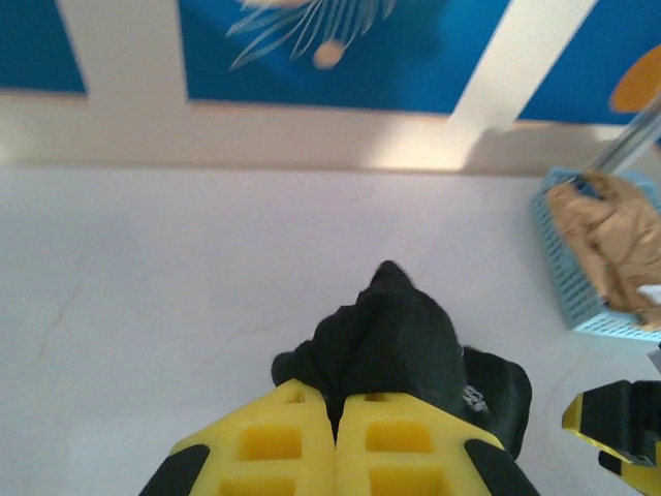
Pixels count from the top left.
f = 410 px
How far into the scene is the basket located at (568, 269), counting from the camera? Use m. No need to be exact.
0.64 m
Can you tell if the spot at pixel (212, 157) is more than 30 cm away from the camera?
yes
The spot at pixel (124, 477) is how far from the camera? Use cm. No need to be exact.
42 cm
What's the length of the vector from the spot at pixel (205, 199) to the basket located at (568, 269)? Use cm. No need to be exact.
59 cm
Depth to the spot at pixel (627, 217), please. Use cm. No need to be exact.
63 cm
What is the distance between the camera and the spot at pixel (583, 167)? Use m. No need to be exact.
0.85 m
